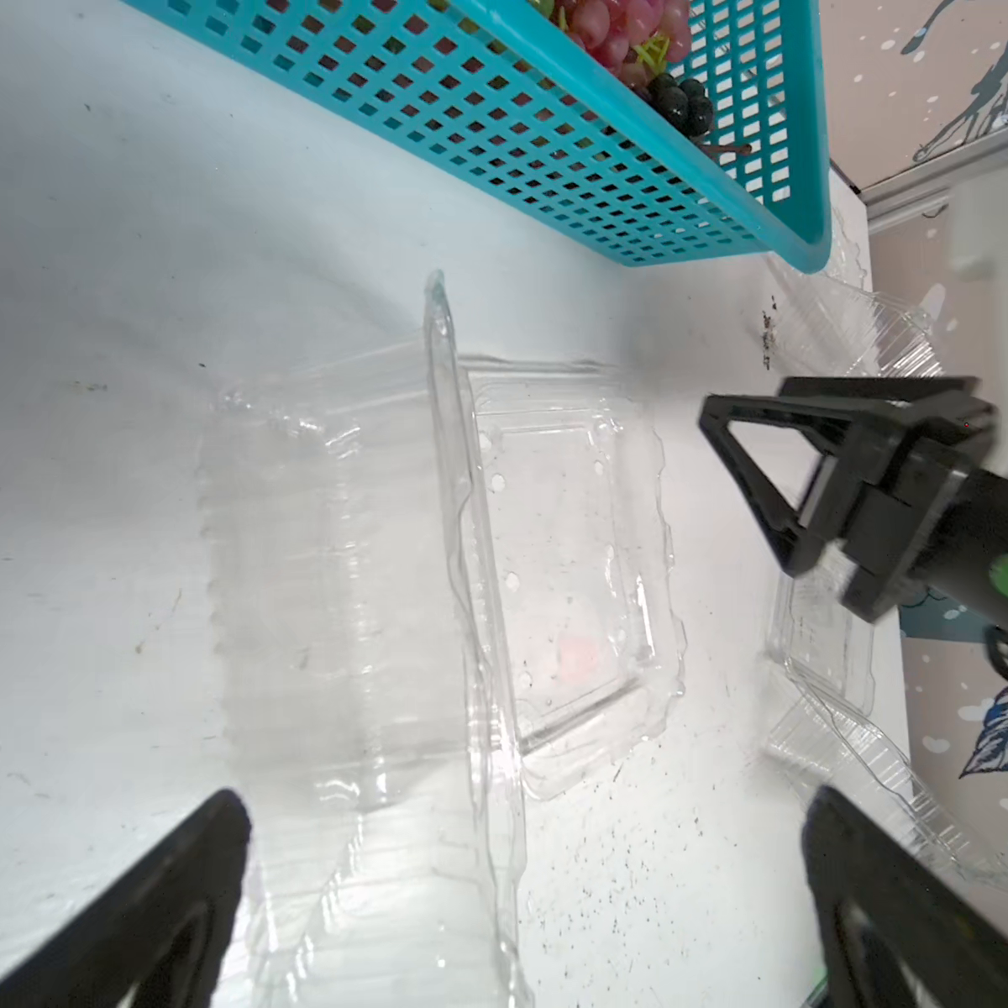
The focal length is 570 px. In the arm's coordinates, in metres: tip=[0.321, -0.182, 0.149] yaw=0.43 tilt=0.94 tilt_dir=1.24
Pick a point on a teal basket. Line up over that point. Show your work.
Teal basket: at (460, 78)
Going straight down, the gripper lands at: (253, 701)
Error right in the picture ≈ 0.032 m
Error up in the picture ≈ 0.194 m
Picture right, in the arm's axes = (cos(yaw), sin(yaw)) = (cos(0.43), sin(0.43)) = (0.909, 0.417)
Picture up, in the arm's axes = (-sin(yaw), cos(yaw)) = (-0.417, 0.909)
Move = error right · picture right + error up · picture up = 0.032 · (0.909, 0.417) + 0.194 · (-0.417, 0.909) = (-0.052, 0.190) m
New position = tip + move = (0.321, -0.182) + (-0.052, 0.190) = (0.269, 0.008) m
Distance to move = √((-0.052)² + 0.190²) = 0.197 m
Lined up before moving (within 0.02 m)? 0.197 ≥ 0.02, so no
